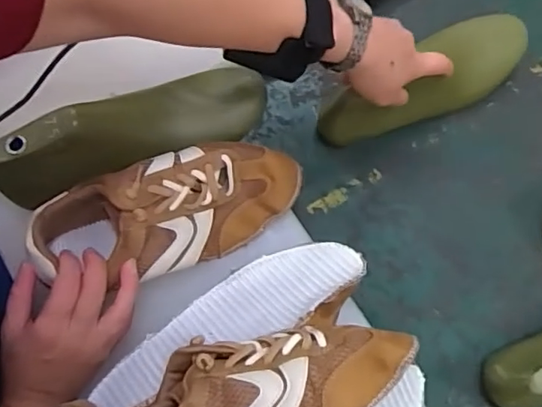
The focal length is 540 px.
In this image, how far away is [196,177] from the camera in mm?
448

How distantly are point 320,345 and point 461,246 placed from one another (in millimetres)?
252

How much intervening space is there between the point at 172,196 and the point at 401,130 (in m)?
0.27

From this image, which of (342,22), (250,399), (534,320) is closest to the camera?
(250,399)

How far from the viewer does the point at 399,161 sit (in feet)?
1.87

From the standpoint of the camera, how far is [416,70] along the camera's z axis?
1.562ft

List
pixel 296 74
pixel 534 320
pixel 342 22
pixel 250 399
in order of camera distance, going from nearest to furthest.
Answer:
pixel 250 399 → pixel 342 22 → pixel 296 74 → pixel 534 320

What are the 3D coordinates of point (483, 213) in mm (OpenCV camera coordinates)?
(222, 10, 561)

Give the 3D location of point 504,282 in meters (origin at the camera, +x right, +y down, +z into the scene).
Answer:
(0.235, 0.080, 0.542)

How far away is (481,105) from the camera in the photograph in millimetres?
590

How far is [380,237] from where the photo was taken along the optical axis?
21.45 inches

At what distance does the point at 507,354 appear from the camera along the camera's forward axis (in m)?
0.49

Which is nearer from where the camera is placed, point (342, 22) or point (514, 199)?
point (342, 22)

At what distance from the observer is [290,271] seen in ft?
1.50

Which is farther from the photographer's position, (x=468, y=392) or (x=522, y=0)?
(x=522, y=0)

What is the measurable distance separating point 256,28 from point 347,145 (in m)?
0.23

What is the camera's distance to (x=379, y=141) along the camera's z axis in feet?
1.88

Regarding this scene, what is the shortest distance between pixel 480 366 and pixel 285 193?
0.820 ft

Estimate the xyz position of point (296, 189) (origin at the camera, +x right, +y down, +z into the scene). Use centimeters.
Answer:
(2.3, -1.3, 48.5)

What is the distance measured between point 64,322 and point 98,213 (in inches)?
4.14

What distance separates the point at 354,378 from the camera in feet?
1.13

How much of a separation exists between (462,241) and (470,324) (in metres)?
0.08

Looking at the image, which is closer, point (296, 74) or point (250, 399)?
point (250, 399)
